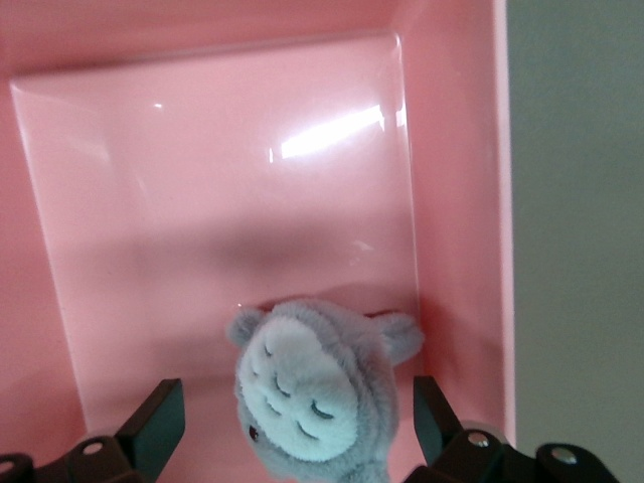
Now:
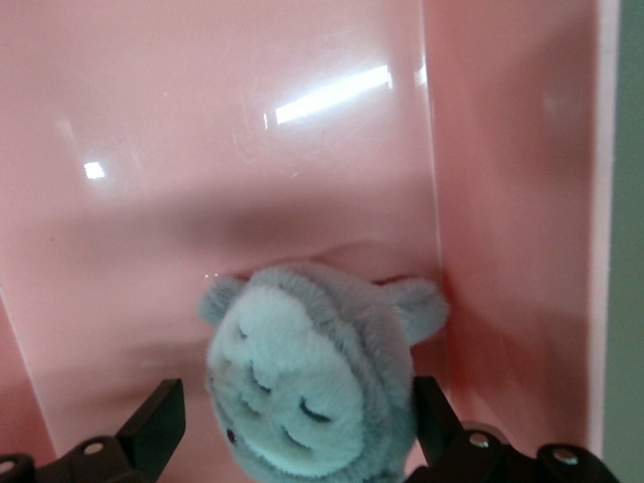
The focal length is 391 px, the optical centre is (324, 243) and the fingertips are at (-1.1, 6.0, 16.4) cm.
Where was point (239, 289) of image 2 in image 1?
[262, 318]
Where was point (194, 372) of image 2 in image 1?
[223, 383]
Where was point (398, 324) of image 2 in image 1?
[384, 348]
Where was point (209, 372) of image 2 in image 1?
[239, 383]
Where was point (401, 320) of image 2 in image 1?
[387, 345]
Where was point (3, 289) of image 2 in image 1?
[64, 310]
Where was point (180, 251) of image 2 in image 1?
[213, 283]
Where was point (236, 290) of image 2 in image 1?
[259, 319]
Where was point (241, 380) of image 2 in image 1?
[267, 388]
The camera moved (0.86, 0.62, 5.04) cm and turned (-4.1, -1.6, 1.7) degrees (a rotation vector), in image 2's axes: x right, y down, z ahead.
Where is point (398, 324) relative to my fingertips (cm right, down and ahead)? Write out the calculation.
In image 1: (384, 348)
Lens distortion: small
With the camera's turn undone = (384, 348) rotated by (4.1, 1.6, -1.7) degrees = (397, 317)
Shift in y = 317 - 324 = -7 px, too small to triangulate
Estimated depth ≈ 14.7 cm
Right of the camera = (x - centre x) · depth / focal length = (398 - 324) · 14.7 / 391 = 2.8 cm
Down from the camera = (y - centre y) · depth / focal length = (324 - 243) · 14.7 / 391 = 3.0 cm
From the fingertips = (right, down, depth) - fingertips = (2.8, 3.0, 14.7) - (-1.1, 6.0, 16.4) = (3.9, -3.0, -1.7) cm
Would the fingertips close on that exact spot? no
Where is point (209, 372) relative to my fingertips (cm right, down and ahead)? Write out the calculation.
In image 1: (239, 383)
Lens distortion: small
With the camera's turn undone = (239, 383) rotated by (4.1, 1.6, -1.7) degrees = (256, 354)
Shift in x = 256 - 209 = 47 px
Pixels from centre = 256 - 324 = -68 px
Depth = (focal length · move right - pixels from centre · move ahead) / shift = (391 · 0.86 - (-68) · 5.04) / 47 = (336.26 - (-342.72)) / 47 = 678.98 / 47 = 14.4 cm
Right of the camera = (x - centre x) · depth / focal length = (209 - 324) · 14.4 / 391 = -4.2 cm
Down from the camera = (y - centre y) · depth / focal length = (372 - 243) · 14.4 / 391 = 4.8 cm
From the fingertips = (right, down, depth) - fingertips = (-4.2, 4.8, 14.4) - (-1.1, 6.0, 16.4) = (-3.1, -1.2, -2.0) cm
Would the fingertips close on that exact spot? maybe
